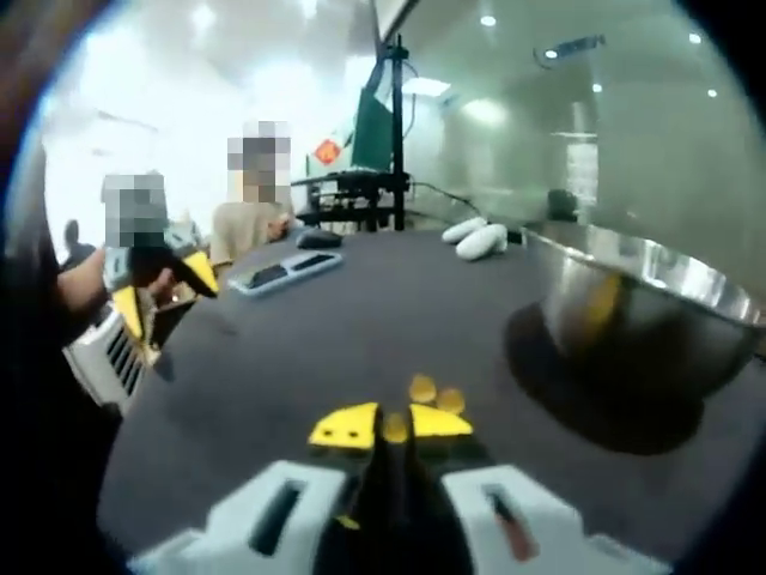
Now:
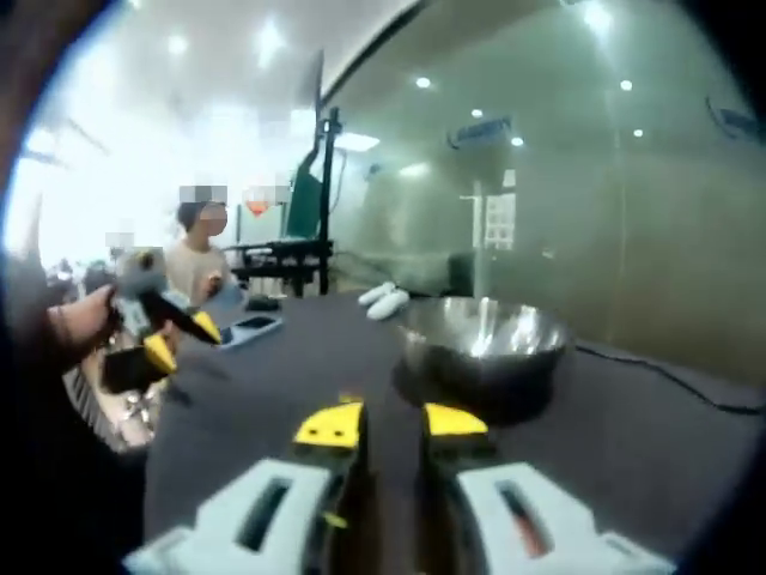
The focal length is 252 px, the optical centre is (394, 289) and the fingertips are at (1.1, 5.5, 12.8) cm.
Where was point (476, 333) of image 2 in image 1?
[641, 275]
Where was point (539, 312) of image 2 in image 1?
[709, 266]
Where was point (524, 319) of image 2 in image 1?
[694, 270]
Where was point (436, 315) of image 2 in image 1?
[587, 241]
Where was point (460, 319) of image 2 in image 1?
[612, 254]
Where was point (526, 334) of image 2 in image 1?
[698, 290]
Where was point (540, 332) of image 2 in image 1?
[716, 292]
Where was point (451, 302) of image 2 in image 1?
[597, 230]
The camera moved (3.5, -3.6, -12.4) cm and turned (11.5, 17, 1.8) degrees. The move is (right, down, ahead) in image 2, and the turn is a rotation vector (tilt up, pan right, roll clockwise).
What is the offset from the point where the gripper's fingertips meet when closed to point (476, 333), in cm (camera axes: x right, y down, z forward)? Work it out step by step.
In image 1: (641, 275)
Lens distortion: too large to triangulate
Depth ≈ 32.6 cm
Right of the camera ≈ 11.2 cm
Down from the camera ≈ 6.0 cm
From the fingertips = (right, down, depth) - fingertips = (11.2, 6.0, 32.6) - (1.1, 5.5, 12.8) = (10.1, 0.5, 19.8) cm
If I closed now, would that point be between the fingertips? no
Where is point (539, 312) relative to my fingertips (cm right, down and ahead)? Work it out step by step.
In image 1: (709, 266)
Lens distortion: too large to triangulate
Depth ≈ 29.4 cm
Right of the camera ≈ 19.2 cm
Down from the camera ≈ 3.0 cm
From the fingertips = (right, down, depth) - fingertips = (19.2, 3.0, 29.4) - (1.1, 5.5, 12.8) = (18.1, -2.5, 16.6) cm
If I closed now, would that point be between the fingertips? no
